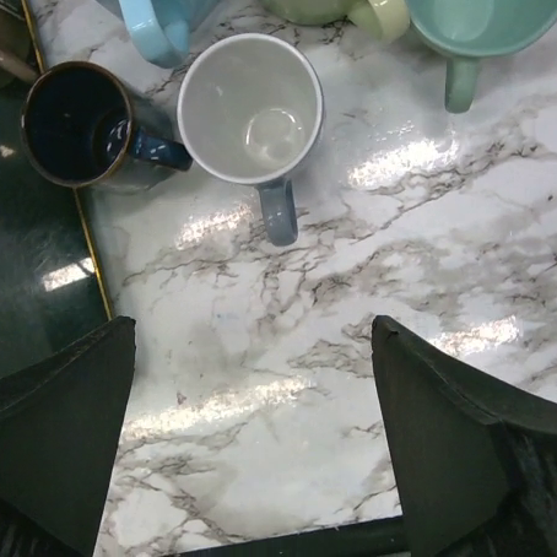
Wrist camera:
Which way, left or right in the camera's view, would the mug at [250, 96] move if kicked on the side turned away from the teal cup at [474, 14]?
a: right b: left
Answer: a
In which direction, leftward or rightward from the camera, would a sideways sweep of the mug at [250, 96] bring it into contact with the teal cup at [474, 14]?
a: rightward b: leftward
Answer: a
